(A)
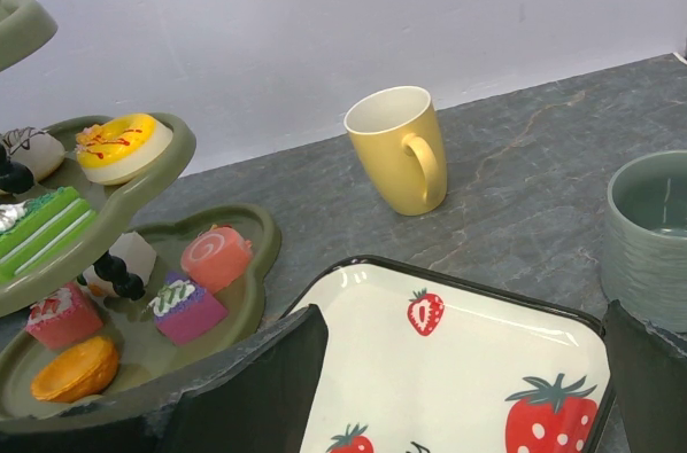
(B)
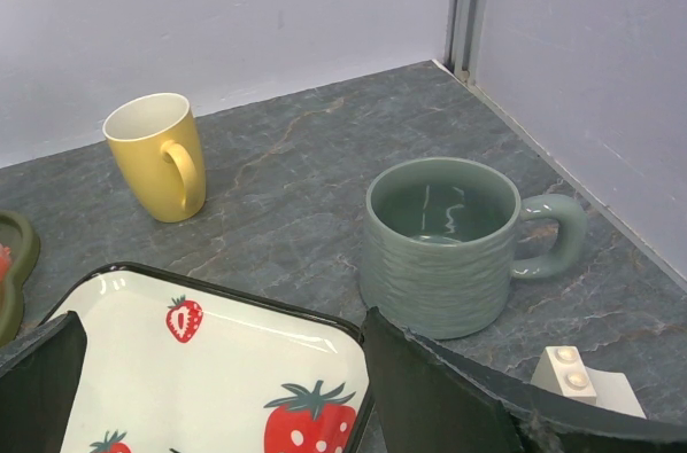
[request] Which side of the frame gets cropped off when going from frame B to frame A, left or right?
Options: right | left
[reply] right
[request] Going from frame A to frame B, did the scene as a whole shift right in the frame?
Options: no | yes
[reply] no
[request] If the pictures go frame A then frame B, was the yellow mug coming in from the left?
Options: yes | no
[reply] no
